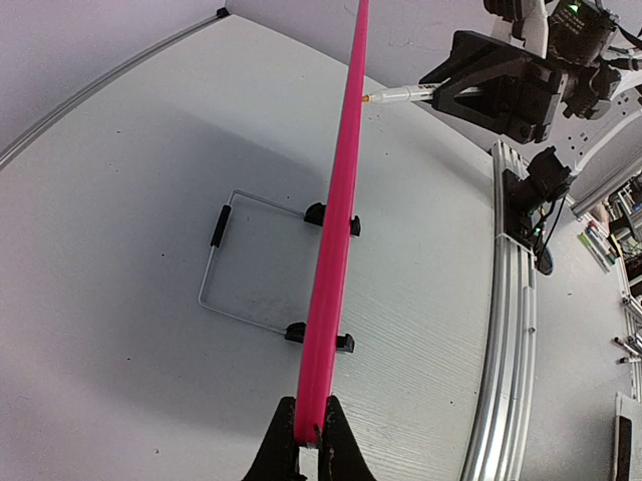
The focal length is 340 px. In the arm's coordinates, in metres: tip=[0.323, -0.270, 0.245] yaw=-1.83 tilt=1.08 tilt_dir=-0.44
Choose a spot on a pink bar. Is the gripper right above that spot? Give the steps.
Pink bar: pixel (324, 318)
Going straight down, the gripper lands at: (234, 427)
Gap right in the image ≈ -0.009 m (measured parallel to the ground, though from here the point appears right of the landing spot)
Gap up in the image ≈ 0.015 m
Image right, in the arm's axes = (cos(yaw), sin(yaw)) = (cos(-1.83), sin(-1.83)) = (-0.256, -0.967)
Image up, in the arm's axes = (-sin(yaw), cos(yaw)) = (0.967, -0.256)
Move = gap right × image right + gap up × image up = -0.009 × (-0.256, -0.967) + 0.015 × (0.967, -0.256) = (0.017, 0.005) m
Target = tip + move = (0.323, -0.270) + (0.017, 0.005) = (0.340, -0.265) m
Length of the move = √(0.017² + 0.005²) = 0.018 m
Lined up (within 0.02 m)? 0.018 < 0.02, so yes
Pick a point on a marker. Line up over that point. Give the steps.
Marker: pixel (411, 92)
Going straight down, the gripper lands at: (234, 427)
Gap right in the image ≈ 0.058 m
Gap up in the image ≈ 0.170 m
Image right, in the arm's axes = (cos(yaw), sin(yaw)) = (cos(-1.83), sin(-1.83)) = (-0.256, -0.967)
Image up, in the arm's axes = (-sin(yaw), cos(yaw)) = (0.967, -0.256)
Move = gap right × image right + gap up × image up = 0.058 × (-0.256, -0.967) + 0.170 × (0.967, -0.256) = (0.150, -0.100) m
Target = tip + move = (0.323, -0.270) + (0.150, -0.100) = (0.473, -0.370) m
Length of the move = √(0.150² + (-0.100)²) = 0.180 m
Lined up before moving (within 0.02 m)? 0.180 ≥ 0.02, so no
